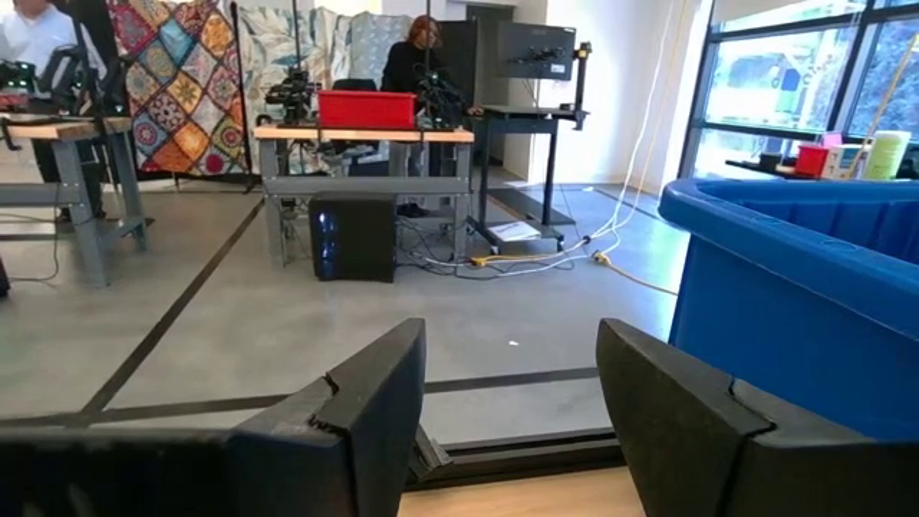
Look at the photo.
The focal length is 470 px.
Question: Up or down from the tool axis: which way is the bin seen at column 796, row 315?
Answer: down

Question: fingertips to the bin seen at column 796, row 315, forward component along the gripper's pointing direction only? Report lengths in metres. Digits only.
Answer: 0.061

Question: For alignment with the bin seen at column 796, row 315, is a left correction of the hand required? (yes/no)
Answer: No.

